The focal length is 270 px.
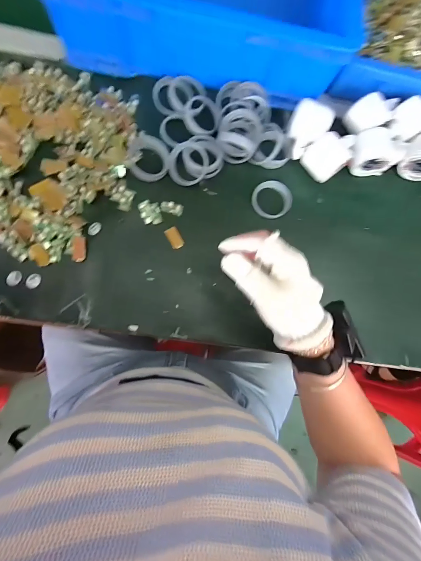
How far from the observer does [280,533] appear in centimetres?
19.8

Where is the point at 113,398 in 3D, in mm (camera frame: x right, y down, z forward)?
(-120, 146, 331)

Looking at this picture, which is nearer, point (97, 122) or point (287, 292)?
point (287, 292)

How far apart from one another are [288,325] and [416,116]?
425mm

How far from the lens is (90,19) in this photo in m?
0.357

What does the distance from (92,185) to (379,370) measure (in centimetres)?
106.3

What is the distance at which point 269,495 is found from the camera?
0.216 meters

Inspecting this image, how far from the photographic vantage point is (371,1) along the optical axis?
0.485 metres

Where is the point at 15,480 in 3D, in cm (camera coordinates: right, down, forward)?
(-15.0, 15.4, 20.5)

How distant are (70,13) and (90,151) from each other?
168 millimetres

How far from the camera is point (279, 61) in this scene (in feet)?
1.271

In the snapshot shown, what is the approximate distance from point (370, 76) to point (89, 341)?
680mm

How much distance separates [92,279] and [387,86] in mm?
568

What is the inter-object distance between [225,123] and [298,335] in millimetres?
326

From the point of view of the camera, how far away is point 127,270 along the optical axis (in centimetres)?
37.6

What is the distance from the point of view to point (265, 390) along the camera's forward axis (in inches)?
20.59

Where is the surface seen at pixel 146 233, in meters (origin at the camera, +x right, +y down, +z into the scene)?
(-0.093, -0.070, 0.388)

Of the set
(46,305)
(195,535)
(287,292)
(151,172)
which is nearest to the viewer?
(195,535)

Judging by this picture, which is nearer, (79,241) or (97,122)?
(79,241)

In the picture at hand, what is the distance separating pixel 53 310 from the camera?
355 millimetres

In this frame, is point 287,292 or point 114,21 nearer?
point 287,292

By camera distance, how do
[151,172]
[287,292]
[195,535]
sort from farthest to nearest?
[151,172] > [287,292] > [195,535]

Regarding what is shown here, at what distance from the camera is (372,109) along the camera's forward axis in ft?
1.372
